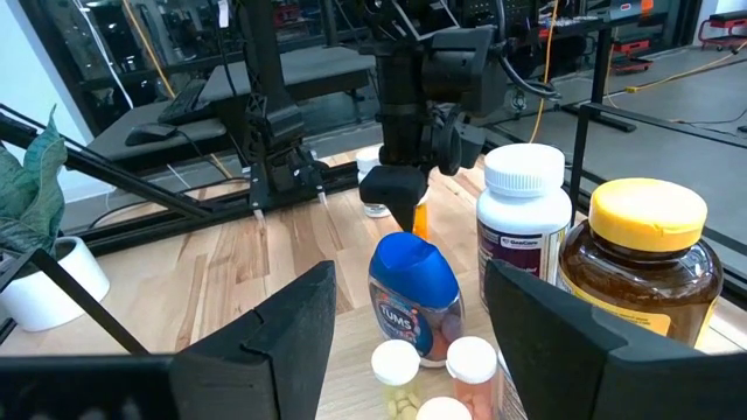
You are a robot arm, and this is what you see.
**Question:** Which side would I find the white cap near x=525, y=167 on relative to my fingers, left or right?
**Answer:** right

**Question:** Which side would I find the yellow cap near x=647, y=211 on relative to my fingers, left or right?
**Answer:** right

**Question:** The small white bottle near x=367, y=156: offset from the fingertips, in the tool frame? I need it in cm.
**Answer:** left 3 cm / down 6 cm / forward 42 cm

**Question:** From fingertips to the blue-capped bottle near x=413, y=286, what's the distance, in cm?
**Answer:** 12 cm

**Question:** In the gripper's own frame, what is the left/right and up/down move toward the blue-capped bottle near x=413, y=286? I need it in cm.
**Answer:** right 1 cm / down 7 cm

